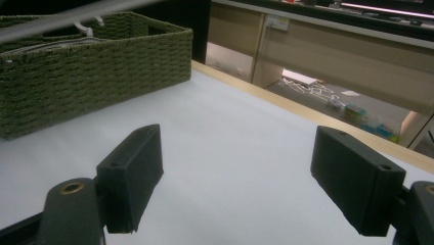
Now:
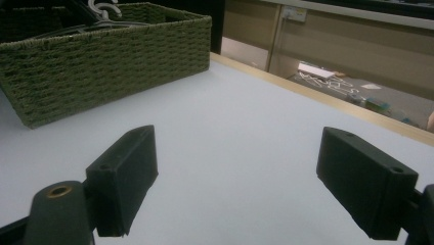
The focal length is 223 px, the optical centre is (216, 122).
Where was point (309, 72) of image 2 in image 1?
[293, 79]
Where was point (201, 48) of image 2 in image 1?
[182, 59]
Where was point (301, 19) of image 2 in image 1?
[284, 28]
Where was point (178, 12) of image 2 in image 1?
[161, 23]
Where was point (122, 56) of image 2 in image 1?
[102, 68]
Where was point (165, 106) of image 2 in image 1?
[145, 117]
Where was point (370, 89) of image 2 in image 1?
[349, 95]
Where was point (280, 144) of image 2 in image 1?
[254, 155]
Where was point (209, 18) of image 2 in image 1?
[190, 31]
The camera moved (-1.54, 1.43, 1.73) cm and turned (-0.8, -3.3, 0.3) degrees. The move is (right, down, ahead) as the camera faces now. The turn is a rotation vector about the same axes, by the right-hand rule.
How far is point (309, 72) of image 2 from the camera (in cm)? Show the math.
Same point in image 1: (293, 79)
Lens distortion: small
With the camera's turn undone = (293, 79) rotated by (0.8, 3.3, -0.3) degrees = (308, 74)
Parallax in y = 74 − 72 = 2 px, too small to triangulate
Depth ≈ 237.5 cm
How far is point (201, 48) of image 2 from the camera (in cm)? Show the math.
Same point in image 1: (182, 59)
Lens distortion: small
With the camera's turn undone = (182, 59) rotated by (0.8, 3.3, -0.3) degrees = (195, 56)
Parallax in y = 56 − 48 = 8 px, too small to triangulate
Depth ≈ 50.6 cm
